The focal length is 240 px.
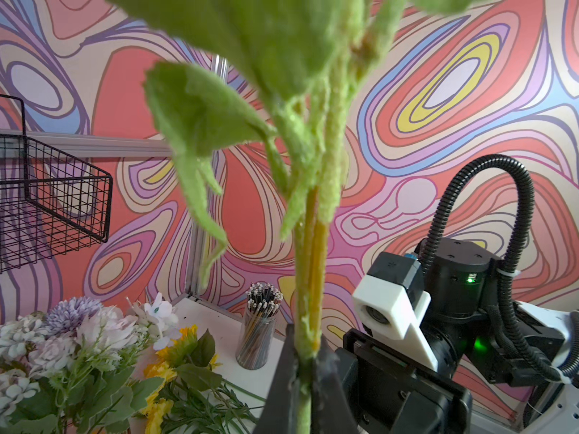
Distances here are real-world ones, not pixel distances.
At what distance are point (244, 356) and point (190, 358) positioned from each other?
13.4cm

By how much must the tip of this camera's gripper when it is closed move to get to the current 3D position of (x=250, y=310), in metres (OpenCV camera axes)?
(-0.096, 0.158, 0.488)

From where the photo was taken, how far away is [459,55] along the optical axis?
1.605ft

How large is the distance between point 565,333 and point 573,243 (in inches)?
17.15

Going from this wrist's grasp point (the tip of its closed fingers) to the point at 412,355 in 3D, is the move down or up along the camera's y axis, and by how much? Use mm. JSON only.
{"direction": "down", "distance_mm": 49}

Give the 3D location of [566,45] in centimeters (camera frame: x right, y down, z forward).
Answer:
(53.5, -31.0, 43.5)

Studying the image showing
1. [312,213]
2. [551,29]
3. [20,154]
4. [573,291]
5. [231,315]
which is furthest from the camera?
[231,315]

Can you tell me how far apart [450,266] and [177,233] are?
70.9 cm

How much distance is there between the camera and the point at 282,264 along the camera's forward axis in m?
0.743

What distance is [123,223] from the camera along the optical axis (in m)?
0.568

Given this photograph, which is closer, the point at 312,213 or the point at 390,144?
the point at 312,213

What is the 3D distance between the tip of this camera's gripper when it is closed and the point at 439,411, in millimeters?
125

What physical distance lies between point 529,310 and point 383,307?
0.234 meters

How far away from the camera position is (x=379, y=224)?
0.619 meters

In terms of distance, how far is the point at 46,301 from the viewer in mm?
467

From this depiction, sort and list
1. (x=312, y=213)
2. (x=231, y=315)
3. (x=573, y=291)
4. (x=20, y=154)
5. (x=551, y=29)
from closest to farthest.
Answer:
(x=312, y=213)
(x=20, y=154)
(x=551, y=29)
(x=573, y=291)
(x=231, y=315)

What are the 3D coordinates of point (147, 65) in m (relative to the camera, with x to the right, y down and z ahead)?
(-0.284, -0.286, 0.499)

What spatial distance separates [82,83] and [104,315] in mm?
367

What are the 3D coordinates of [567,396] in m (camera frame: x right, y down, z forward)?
(0.400, 0.242, 0.332)

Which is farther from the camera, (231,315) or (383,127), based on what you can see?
(231,315)

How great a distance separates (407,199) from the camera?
585mm

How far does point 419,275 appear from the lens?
15.8 centimetres

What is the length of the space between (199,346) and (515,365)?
0.552m

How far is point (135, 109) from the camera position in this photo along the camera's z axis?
50.5cm

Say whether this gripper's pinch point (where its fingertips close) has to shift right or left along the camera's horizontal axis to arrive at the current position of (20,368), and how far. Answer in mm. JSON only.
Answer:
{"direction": "left", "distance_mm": 240}

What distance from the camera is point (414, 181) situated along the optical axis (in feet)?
1.873

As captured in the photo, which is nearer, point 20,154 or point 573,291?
point 20,154
